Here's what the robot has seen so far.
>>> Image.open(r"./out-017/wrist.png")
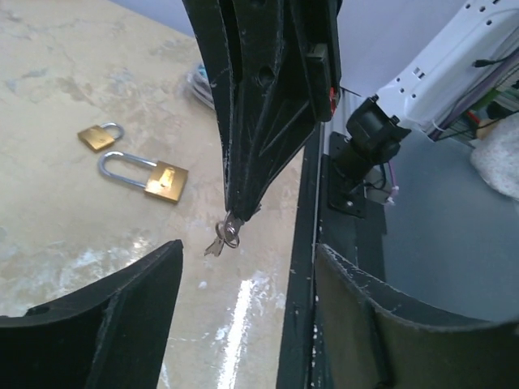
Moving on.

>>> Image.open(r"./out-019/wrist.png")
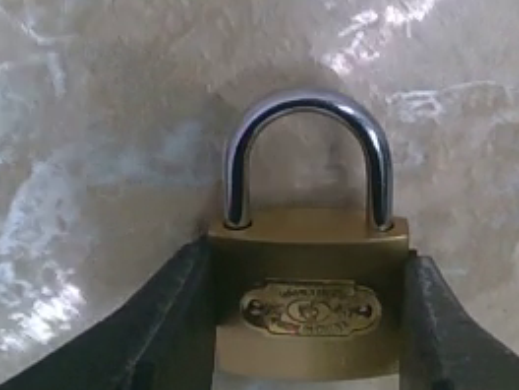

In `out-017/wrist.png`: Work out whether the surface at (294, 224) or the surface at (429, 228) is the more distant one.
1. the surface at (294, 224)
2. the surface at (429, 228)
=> 2
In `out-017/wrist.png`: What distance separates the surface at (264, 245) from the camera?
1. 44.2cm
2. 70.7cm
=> 1
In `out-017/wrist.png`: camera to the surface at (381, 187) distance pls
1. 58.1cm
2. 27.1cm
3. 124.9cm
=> 1
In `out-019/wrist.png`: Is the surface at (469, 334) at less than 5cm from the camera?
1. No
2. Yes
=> 1
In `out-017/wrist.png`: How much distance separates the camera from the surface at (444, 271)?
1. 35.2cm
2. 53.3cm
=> 2
